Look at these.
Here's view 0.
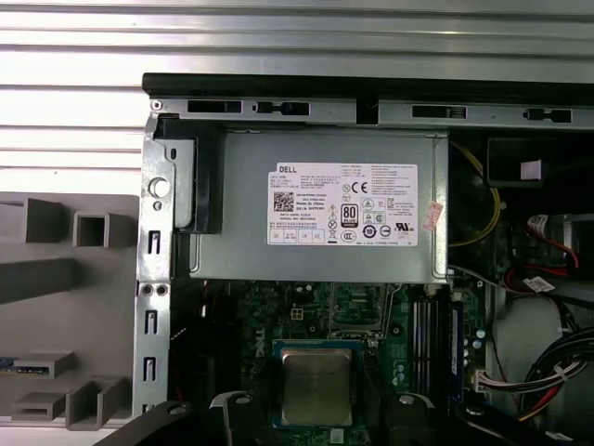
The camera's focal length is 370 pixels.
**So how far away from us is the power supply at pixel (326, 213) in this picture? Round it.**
7 inches.

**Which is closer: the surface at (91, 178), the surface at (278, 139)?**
The surface at (278, 139).

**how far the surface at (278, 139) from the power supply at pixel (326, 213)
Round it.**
2 inches.

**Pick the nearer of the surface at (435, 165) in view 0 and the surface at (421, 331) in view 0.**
The surface at (435, 165) in view 0.

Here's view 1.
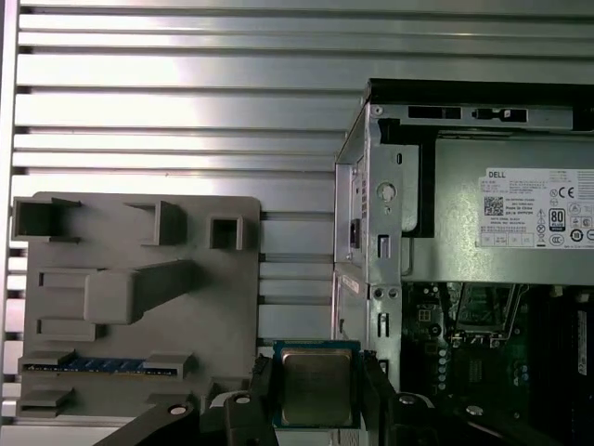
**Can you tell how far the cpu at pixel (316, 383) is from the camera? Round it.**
6 inches.

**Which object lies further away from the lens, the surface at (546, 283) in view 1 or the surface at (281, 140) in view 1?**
The surface at (281, 140) in view 1.

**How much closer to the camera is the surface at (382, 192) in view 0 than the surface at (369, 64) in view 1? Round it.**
7 inches.

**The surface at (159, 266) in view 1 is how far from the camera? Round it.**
11 inches.

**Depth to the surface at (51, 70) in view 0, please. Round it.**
14 inches.

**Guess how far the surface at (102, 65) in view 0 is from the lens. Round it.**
14 inches.

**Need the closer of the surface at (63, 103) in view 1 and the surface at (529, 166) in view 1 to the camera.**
The surface at (529, 166) in view 1.

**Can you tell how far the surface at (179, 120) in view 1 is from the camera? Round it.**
14 inches.

